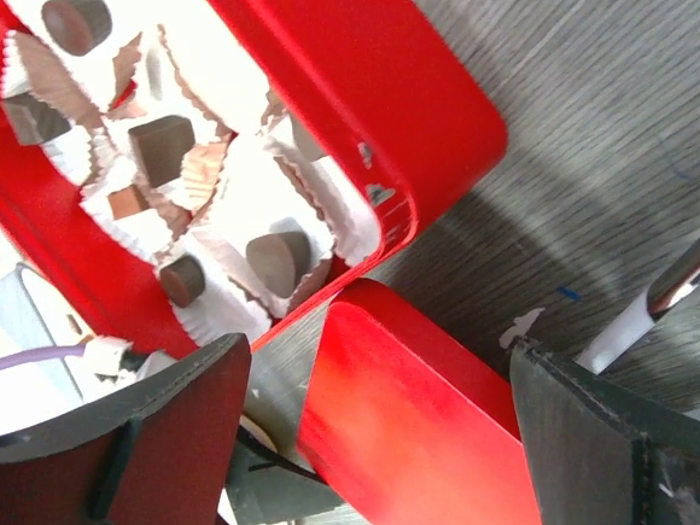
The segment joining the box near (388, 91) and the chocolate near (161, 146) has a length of one hundred forty-six millimetres.
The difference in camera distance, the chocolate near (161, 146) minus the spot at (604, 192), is ninety-six millimetres.
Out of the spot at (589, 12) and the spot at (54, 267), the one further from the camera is the spot at (54, 267).
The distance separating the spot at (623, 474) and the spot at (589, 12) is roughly one hundred thirteen millimetres.
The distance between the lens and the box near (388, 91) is one hundred thirty-six millimetres.
